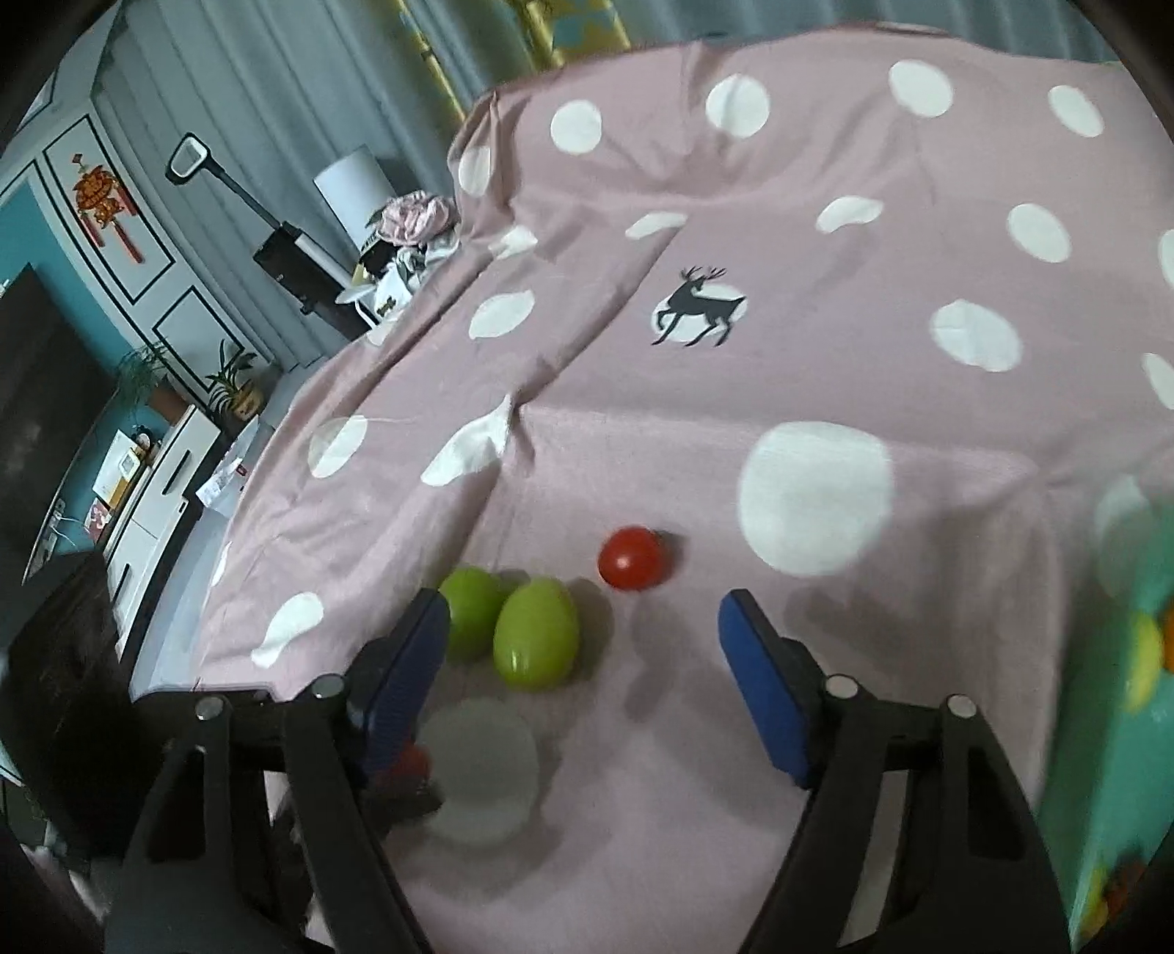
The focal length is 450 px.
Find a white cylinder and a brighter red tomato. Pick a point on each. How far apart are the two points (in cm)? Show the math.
White cylinder: pixel (352, 183), depth ≈ 80.9 cm
Brighter red tomato: pixel (633, 558), depth ≈ 18.3 cm
Offset across the image ≈ 95.8 cm
Depth offset = 80.9 - 18.3 = 62.6 cm
Straight-line distance = sqrt(offset across the image^2 + depth offset^2) = sqrt(95.8^2 + 62.6^2) = 114.4 cm
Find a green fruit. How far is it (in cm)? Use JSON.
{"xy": [536, 641], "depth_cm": 16.4}
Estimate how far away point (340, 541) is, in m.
0.289
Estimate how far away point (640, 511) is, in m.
0.218
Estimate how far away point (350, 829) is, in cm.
4.1
